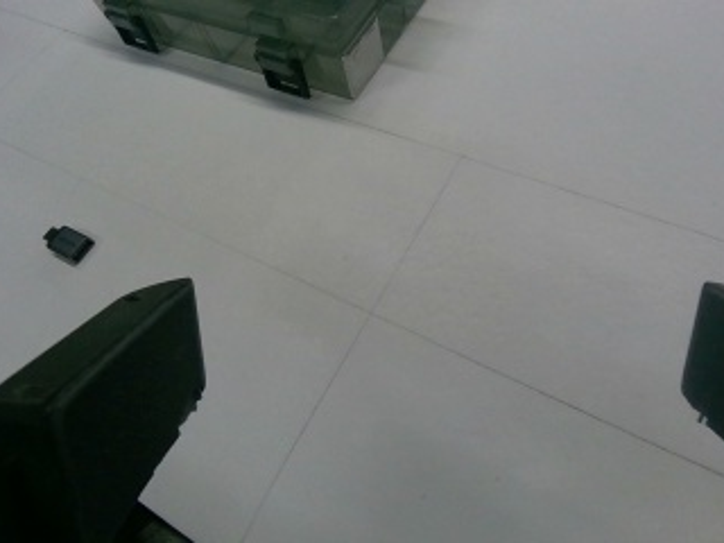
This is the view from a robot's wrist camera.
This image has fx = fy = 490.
- what's the real distance pixel (254, 320) to pixel (89, 193)
(Unit: metres) Roughly is fine. Digits only.
= 0.13
- what's the real distance pixel (607, 360) to pixel (562, 306)
(Unit: metres) Roughly is fine. Digits only.
= 0.03
- what's the real distance pixel (383, 333) to pixel (345, 109)
(Unit: metres) Roughly is fine. Digits only.
= 0.13
- Distance from camera: which is greater, pixel (562, 306) or pixel (345, 109)?
= pixel (345, 109)
- How far does the camera sit from pixel (254, 320), in metres? Roughly is fine. Digits only.
= 0.23
- What's the z-distance of pixel (89, 193) from the camera, in metres? Roughly is fine. Digits only.
= 0.28
